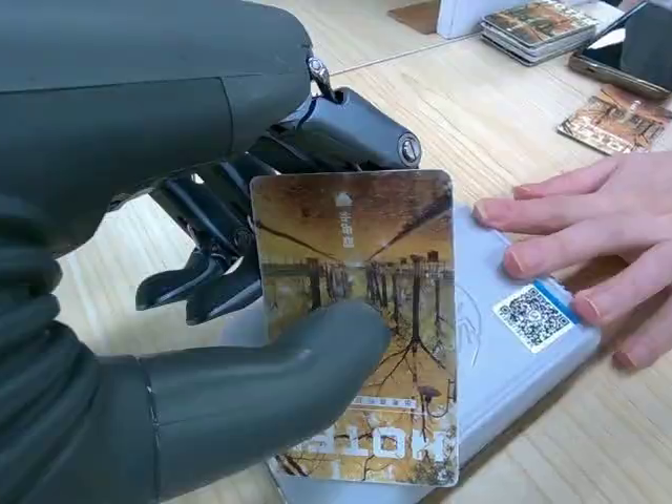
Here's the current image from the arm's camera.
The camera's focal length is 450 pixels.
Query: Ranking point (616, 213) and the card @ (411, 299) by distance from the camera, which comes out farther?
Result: My answer is point (616, 213).
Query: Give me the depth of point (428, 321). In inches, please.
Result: Roughly 4.8 in from the viewpoint.
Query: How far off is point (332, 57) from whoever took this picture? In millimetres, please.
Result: About 308 mm.
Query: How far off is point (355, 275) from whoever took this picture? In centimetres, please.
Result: 12.4 cm from the camera.
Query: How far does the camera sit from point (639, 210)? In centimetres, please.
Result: Roughly 17.3 cm from the viewpoint.
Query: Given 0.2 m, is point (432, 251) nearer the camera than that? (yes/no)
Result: yes
